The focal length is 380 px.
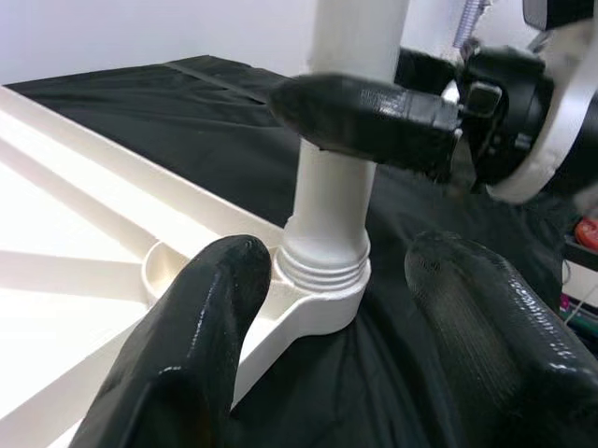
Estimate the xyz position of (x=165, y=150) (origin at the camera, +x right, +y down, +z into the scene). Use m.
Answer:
(-0.135, -0.074, 0.388)

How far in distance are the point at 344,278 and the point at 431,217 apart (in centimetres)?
15.3

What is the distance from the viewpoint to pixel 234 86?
0.569 metres

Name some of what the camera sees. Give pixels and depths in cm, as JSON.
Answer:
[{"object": "threaded collar", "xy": [321, 266], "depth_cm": 20.6}]

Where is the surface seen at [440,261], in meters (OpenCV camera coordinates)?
(0.030, 0.008, 0.082)

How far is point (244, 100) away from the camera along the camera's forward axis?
52.2cm

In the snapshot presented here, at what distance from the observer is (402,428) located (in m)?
0.176

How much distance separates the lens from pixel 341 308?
0.210 meters

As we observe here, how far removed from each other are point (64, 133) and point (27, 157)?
1.68 inches

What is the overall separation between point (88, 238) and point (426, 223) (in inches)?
9.96

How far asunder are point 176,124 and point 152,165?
17.4 cm

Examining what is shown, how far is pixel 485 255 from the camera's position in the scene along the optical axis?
0.076 metres

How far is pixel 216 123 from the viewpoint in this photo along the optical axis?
0.451 metres

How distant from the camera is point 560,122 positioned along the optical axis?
0.124m

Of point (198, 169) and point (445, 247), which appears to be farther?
point (198, 169)

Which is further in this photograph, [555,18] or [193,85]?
[193,85]

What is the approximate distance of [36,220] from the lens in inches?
10.16

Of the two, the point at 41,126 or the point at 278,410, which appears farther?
the point at 41,126
